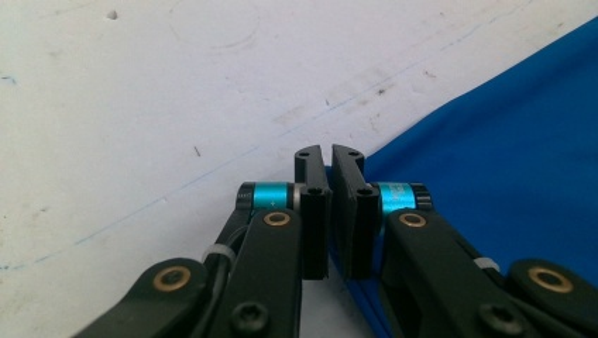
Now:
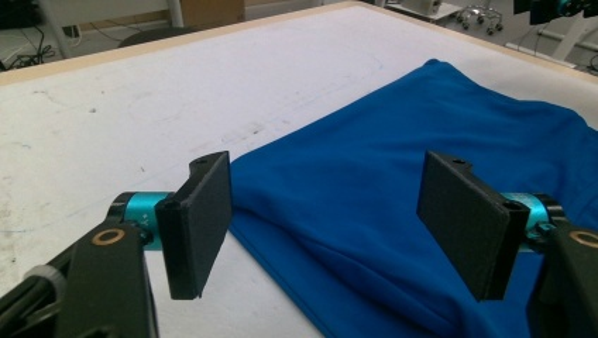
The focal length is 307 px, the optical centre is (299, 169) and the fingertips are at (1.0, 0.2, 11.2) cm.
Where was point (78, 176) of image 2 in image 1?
[92, 155]
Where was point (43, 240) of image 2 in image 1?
[37, 292]
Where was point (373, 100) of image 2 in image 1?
[583, 46]
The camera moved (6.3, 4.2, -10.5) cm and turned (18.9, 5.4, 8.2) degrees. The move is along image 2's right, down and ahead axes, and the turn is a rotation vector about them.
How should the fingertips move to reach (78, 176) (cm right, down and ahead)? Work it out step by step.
Same point in image 1: (92, 155)
Lens distortion: small
With the camera's turn undone = (92, 155) rotated by (-18.9, -5.4, -8.2) degrees = (40, 298)
Shift in y = 298 − 176 = 122 px
Pixels from centre = 298 − 169 = 129 px
Depth = (focal length × move down − pixels from centre × move ahead) / shift = (307 × 4.2 − 129 × (-10.5)) / 122 = (1289.4 − (-1354.5)) / 122 = 2643.9 / 122 = 21.7 cm
Right of the camera ≈ -15.8 cm
Down from the camera ≈ 0.5 cm
Offset = (right, down, depth) − fingertips = (-15.8, 0.5, 21.7) − (1.0, 0.2, 11.2) = (-16.8, 0.3, 10.5) cm
Between the fingers? no
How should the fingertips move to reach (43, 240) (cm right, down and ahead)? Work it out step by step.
Same point in image 1: (37, 292)
Lens distortion: small
With the camera's turn undone = (37, 292) rotated by (-18.9, -5.4, -8.2) degrees = (-64, 516)
Shift in y = 516 − 240 = 276 px
Pixels from centre = 516 − 169 = 347 px
Depth = (focal length × move down − pixels from centre × move ahead) / shift = (307 × 4.2 − 347 × (-10.5)) / 276 = (1289.4 − (-3643.5)) / 276 = 4932.9 / 276 = 17.9 cm
Right of the camera ≈ -15.1 cm
Down from the camera ≈ 4.2 cm
Offset = (right, down, depth) − fingertips = (-15.1, 4.2, 17.9) − (1.0, 0.2, 11.2) = (-16.1, 4.0, 6.7) cm
Between the fingers? no
